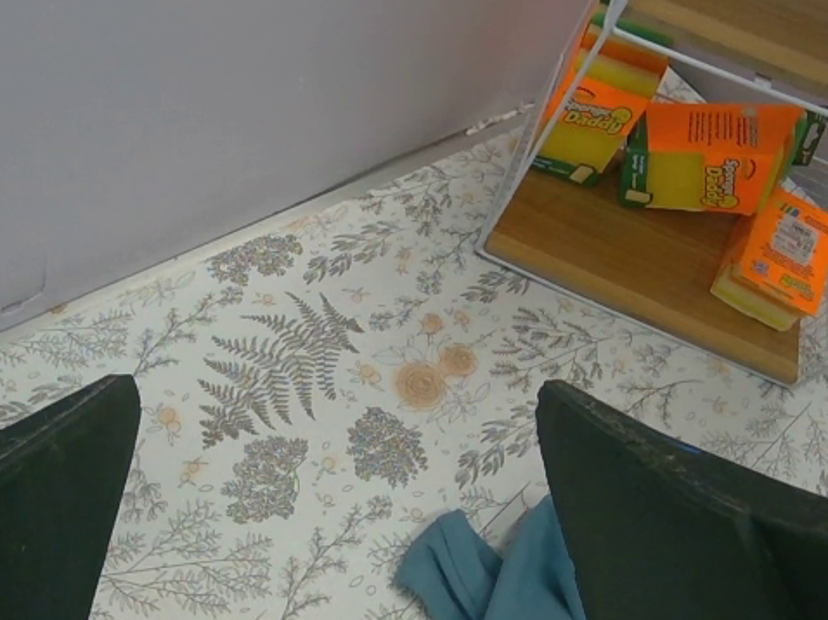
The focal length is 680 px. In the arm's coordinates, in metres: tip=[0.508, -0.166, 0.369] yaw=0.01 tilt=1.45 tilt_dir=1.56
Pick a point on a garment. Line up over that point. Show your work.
Garment: pixel (511, 617)
Where the gripper would land: (260, 610)
Offset right in the image ≈ 0.144 m
Offset up in the image ≈ -0.002 m
Image right, in the arm's axes = (cos(yaw), sin(yaw)) = (cos(0.01), sin(0.01)) = (1.000, 0.010)
Image up, in the arm's axes = (-sin(yaw), cos(yaw)) = (-0.010, 1.000)
Move = offset right * image right + offset up * image up = 0.144 * (1.000, 0.010) + (-0.002) * (-0.010, 1.000) = (0.144, -0.001) m
Target = tip + move = (0.508, -0.166) + (0.144, -0.001) = (0.652, -0.167) m
Length of the move = sqrt(0.144^2 + (-0.001)^2) = 0.144 m
Lined up already (within 0.02 m)? 0.144 >= 0.02, so no
